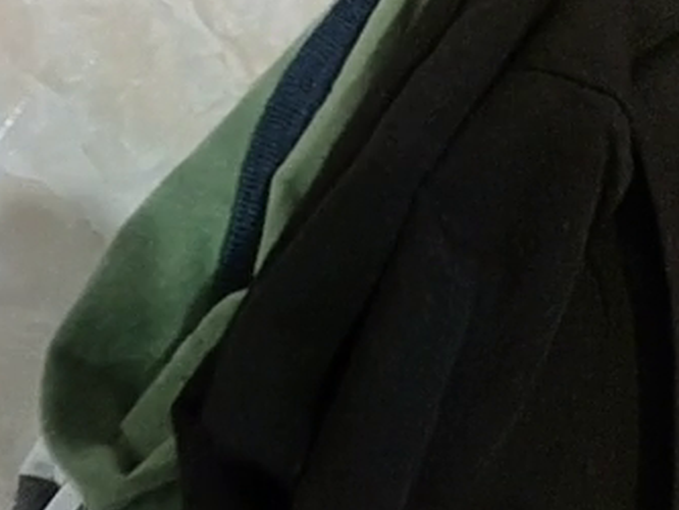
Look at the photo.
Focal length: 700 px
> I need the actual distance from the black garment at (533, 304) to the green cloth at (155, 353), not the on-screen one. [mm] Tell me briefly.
The distance is about 66mm.
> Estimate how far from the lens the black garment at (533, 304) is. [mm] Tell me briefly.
Around 102mm.
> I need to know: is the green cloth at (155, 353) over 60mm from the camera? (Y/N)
Y
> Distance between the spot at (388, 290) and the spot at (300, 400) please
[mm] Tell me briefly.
Somewhere around 19mm.
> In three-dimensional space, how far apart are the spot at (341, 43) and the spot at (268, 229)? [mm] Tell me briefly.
I'd say 44mm.
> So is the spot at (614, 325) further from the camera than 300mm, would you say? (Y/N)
N
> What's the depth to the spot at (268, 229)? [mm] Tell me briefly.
Its depth is about 125mm.
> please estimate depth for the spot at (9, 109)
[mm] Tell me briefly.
142mm, roughly.
